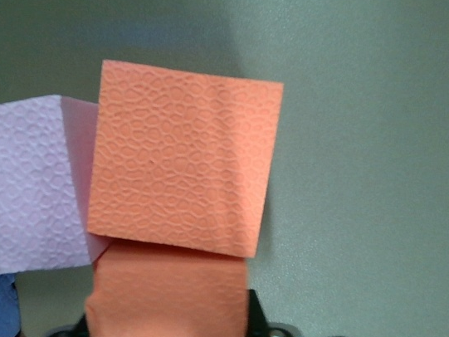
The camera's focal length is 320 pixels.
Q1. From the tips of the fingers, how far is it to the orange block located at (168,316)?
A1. roughly 52 mm

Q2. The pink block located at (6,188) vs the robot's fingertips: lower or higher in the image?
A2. higher

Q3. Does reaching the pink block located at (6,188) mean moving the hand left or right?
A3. left

